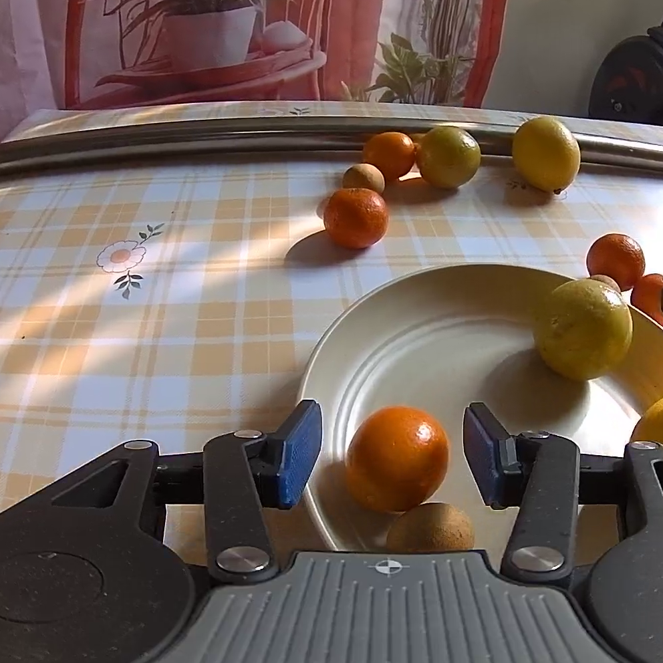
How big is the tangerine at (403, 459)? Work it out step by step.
Actual size ~ 3.5 cm
Endpoints: (345, 459), (448, 459)
Apparent size = 448 - 345 = 103 px
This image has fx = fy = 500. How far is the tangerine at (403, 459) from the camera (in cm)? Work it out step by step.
Depth = focal length * actual size / apparent size = 500 * 3.5 / 103 = 17.0 cm
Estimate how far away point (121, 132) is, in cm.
34.0
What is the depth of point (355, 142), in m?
0.38
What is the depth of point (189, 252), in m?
0.28
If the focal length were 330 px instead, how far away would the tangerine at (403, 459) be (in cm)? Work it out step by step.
Depth = focal length * actual size / apparent size = 330 * 3.5 / 103 = 11.2 cm
